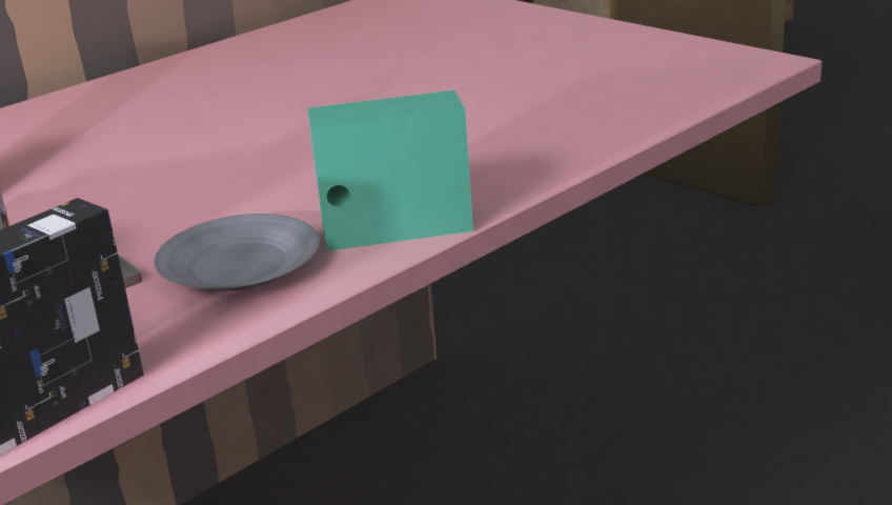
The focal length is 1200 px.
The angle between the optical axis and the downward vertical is 63 deg.
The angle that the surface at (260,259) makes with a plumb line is 90 deg.
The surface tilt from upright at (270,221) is 65 deg.
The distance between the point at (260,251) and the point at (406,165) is 16.1 centimetres.
